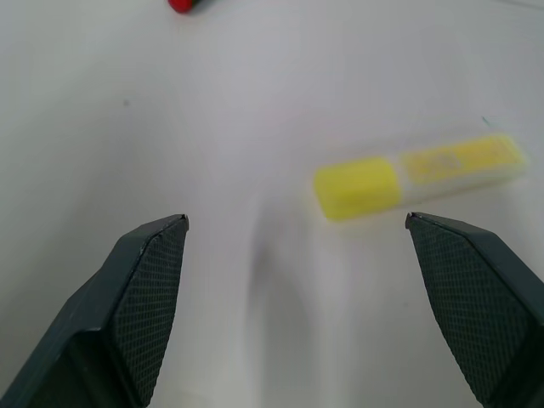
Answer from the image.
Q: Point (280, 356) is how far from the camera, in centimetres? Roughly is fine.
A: Depth: 12 cm.
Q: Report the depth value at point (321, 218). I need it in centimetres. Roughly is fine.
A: I'd estimate 15 cm.
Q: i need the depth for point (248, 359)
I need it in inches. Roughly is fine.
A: 5 in or so.
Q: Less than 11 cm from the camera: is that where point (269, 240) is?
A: no
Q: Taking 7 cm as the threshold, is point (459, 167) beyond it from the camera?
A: yes
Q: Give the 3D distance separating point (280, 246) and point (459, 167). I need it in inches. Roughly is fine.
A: 4 in
